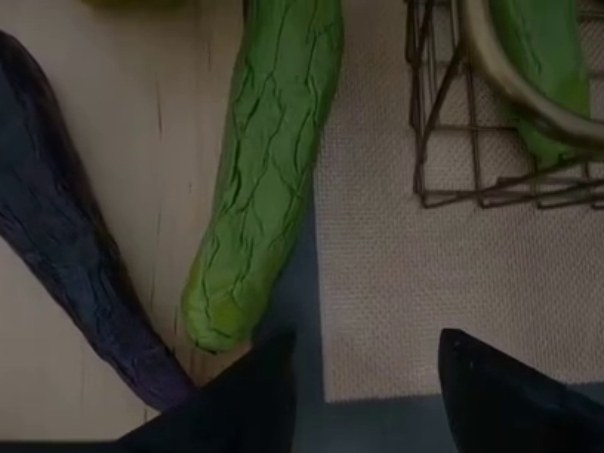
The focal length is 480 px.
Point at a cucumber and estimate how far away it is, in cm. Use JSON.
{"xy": [264, 176], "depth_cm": 16.1}
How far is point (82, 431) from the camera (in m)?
0.171
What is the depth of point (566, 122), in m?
0.074
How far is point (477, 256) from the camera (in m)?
0.201
